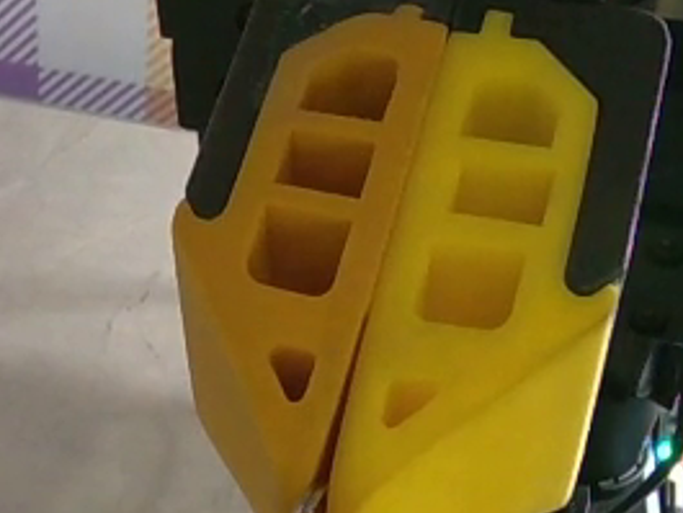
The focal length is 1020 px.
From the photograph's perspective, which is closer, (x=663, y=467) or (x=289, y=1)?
(x=289, y=1)

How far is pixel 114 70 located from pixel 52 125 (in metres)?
0.11

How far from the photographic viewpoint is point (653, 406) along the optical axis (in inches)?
16.47

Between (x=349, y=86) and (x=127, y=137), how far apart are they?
57.7 cm

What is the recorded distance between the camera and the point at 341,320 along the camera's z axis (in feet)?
0.35

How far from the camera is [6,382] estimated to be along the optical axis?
480 mm

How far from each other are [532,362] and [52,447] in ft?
1.27

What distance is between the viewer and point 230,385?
0.11 meters

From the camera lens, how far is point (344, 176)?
0.12 meters

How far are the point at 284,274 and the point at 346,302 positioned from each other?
1.3 centimetres

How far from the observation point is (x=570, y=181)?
0.376 ft

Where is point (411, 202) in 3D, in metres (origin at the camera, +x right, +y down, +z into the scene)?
(0.008, -0.006, 0.114)

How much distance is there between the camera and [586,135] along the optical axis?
0.386ft

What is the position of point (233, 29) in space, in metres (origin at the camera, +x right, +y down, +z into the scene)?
(-0.017, -0.035, 0.157)

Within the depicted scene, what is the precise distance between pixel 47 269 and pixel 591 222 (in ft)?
1.58

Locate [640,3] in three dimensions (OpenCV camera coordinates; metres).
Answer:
(0.042, -0.036, 0.148)

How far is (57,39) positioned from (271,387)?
719 millimetres

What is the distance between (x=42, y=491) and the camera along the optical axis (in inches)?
16.91

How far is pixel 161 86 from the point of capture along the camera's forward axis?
0.78m
